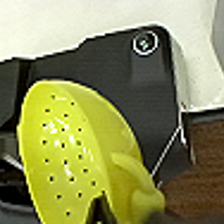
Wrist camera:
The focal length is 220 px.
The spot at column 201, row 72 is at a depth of 27 inches.
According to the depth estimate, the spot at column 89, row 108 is 6 inches from the camera.
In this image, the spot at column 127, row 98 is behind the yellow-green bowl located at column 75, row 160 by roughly 10 inches.
